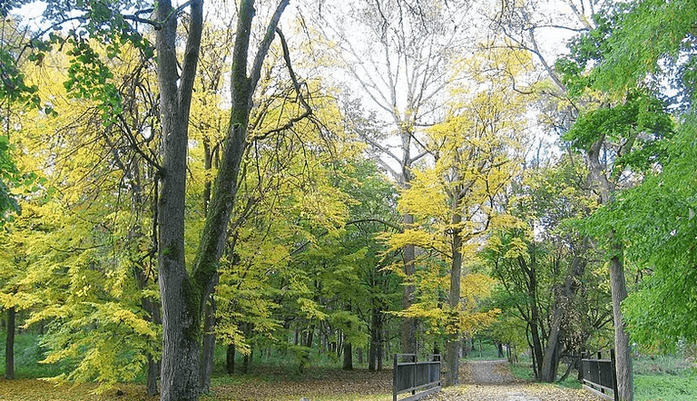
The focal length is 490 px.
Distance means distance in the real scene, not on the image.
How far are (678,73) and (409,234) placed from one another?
875cm

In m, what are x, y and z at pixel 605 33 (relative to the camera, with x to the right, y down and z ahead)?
(4.46, -2.90, 8.47)

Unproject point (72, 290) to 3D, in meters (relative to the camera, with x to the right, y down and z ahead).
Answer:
(-6.46, 2.11, 11.41)

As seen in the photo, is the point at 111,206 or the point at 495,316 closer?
the point at 111,206

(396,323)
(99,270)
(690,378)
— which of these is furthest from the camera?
(396,323)

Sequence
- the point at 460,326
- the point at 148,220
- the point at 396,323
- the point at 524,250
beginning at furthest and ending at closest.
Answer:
the point at 396,323, the point at 524,250, the point at 460,326, the point at 148,220

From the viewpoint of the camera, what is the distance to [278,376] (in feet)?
72.1

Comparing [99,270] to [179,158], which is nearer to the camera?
[179,158]

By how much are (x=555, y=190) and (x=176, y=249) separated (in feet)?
57.8

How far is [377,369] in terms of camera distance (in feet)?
87.4

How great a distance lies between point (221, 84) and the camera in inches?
504

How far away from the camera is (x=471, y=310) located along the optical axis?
19188 millimetres

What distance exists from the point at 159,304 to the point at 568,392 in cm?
1131

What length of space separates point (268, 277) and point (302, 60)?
6.96 metres

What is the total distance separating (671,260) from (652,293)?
1.74 ft

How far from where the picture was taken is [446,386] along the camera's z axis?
15.8m

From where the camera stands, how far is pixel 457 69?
1509 cm

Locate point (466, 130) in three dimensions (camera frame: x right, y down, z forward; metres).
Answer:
(3.67, -2.18, 15.15)

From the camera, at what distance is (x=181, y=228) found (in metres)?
4.66

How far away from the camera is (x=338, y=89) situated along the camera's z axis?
13594mm

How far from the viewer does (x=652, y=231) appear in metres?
4.64

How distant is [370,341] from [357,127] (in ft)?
39.5
